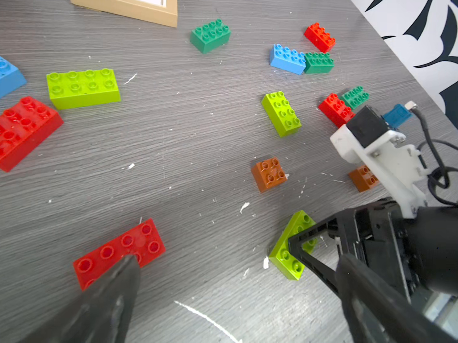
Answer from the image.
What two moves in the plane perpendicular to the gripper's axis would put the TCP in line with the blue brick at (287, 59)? 9.5 centimetres right, then 5.7 centimetres up
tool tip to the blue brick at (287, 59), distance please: 35.4 centimetres
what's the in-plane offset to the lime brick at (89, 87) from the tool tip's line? 15.8 centimetres left, then 4.3 centimetres up
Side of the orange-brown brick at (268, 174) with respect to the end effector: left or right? right
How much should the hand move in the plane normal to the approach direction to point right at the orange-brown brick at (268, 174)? 4.3 centimetres right, then 5.2 centimetres down
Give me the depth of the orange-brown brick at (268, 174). 25.6 centimetres
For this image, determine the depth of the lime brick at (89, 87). 22.7 centimetres
